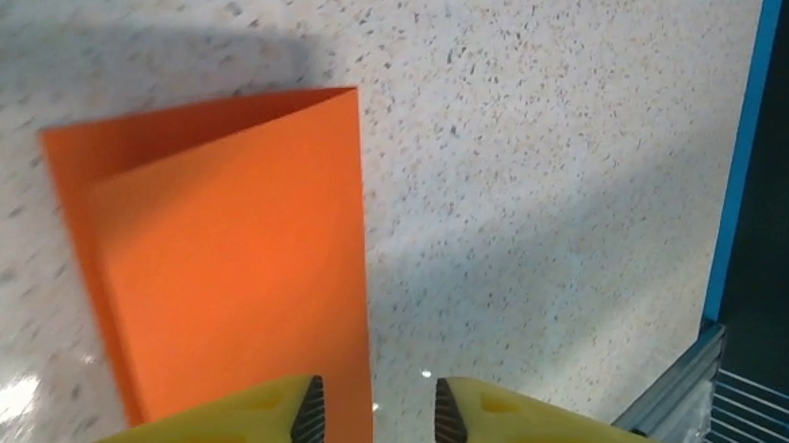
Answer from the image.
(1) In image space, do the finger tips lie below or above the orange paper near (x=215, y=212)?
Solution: below
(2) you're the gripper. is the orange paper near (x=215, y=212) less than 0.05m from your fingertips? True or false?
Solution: false
